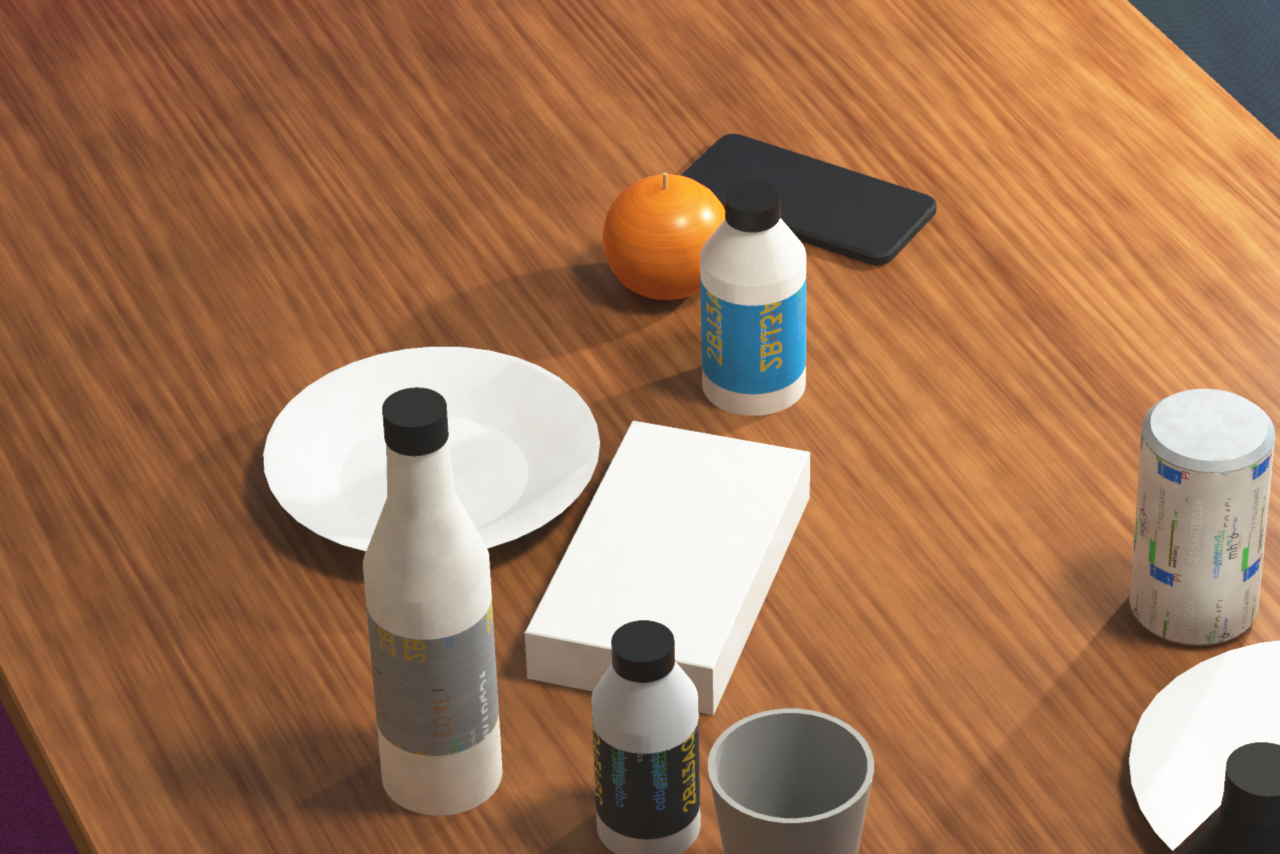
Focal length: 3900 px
The bottle at x=430, y=622 or the plate at x=494, y=441: which one is nearer the camera? Answer: The bottle
how far away is the can at x=1201, y=516 from the point at x=586, y=669
Report lengths in centimetres. Answer: 32 cm
distance from the bottle at x=430, y=622 to the plate at x=494, y=441 (centimetres)? Answer: 31 cm
Q: distance between the point at x=1186, y=479 and the point at x=379, y=374 (centimetres)? Answer: 48 cm
